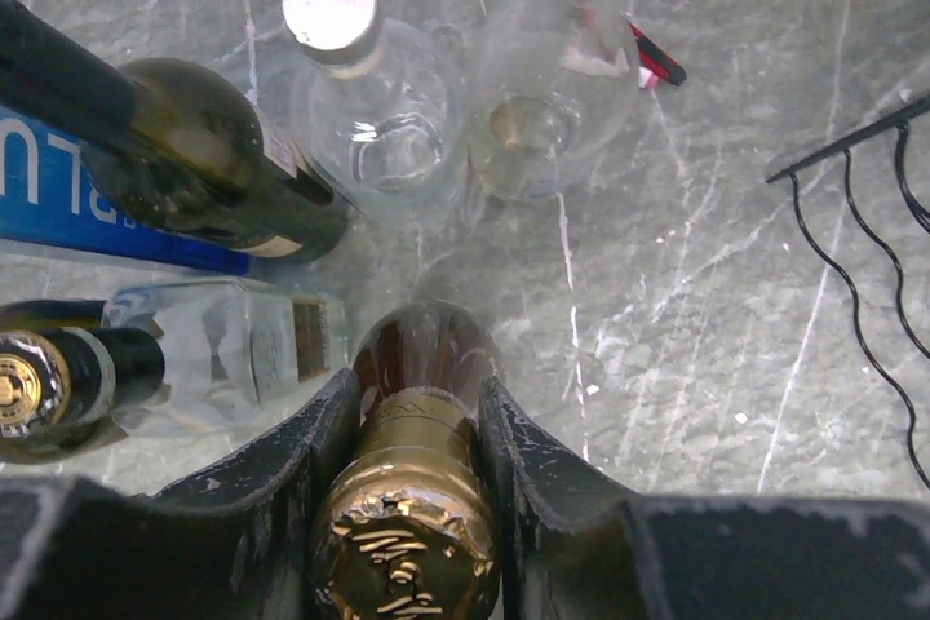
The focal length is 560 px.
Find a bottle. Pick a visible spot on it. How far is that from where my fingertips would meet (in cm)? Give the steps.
Where the fingertips would meet: pixel (425, 379), depth ≈ 14.9 cm
Bottle: pixel (193, 164), depth ≈ 22.4 cm
Forward = object depth - fingertip depth = 22.4 - 14.9 = 7.5 cm
Right of the fingertips ≈ -9.7 cm
Down from the fingertips ≈ -7.7 cm
Distance = √(forward² + right² + down²) = √(7.5² + (-9.7)² + (-7.7)²) = 14.5 cm
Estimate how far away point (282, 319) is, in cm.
27.6
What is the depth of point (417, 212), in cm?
36.8
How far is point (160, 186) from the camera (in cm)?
22.6
